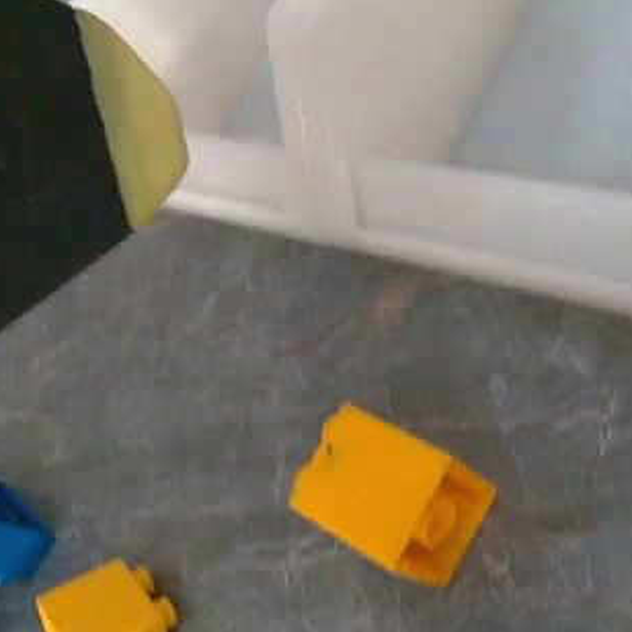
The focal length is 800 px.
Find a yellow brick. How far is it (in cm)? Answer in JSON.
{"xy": [390, 493], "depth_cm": 20.3}
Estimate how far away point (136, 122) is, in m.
0.134
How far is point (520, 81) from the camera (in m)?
0.273
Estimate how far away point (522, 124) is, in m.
0.266
